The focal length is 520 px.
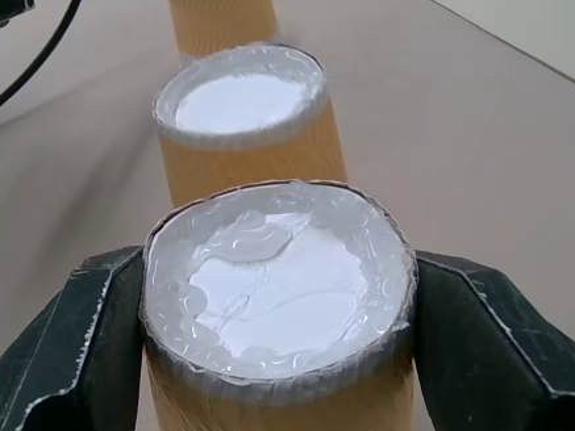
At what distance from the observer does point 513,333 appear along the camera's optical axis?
0.068 metres

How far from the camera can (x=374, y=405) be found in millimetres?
85

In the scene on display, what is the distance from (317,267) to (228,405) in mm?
31

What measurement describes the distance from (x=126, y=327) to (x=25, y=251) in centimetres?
18.1

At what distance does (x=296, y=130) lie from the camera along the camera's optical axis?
154 mm

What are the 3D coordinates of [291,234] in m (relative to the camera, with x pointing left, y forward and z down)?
(-0.001, 0.105, 0.004)

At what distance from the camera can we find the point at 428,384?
92 millimetres

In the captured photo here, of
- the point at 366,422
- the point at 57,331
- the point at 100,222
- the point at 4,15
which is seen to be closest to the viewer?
the point at 57,331

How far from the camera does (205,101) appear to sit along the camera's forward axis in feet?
0.536

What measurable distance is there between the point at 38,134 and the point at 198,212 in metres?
0.244

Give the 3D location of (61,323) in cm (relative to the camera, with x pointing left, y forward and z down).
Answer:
(3.0, 6.6, 1.4)

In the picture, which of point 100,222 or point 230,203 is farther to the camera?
point 100,222

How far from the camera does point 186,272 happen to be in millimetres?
98

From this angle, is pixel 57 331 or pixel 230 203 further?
pixel 230 203

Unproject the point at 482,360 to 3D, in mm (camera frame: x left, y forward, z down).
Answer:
(-26, 72, 20)

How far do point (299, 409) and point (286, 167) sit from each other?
0.296 ft

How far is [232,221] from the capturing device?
4.30 inches

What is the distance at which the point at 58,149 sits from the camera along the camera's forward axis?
29.6 centimetres

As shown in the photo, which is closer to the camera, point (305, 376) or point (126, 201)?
point (305, 376)

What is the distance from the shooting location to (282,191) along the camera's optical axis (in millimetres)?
115

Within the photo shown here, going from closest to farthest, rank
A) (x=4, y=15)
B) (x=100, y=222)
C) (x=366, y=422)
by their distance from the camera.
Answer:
(x=366, y=422) → (x=4, y=15) → (x=100, y=222)

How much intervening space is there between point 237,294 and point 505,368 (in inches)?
1.77

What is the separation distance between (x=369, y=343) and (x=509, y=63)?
28.3cm
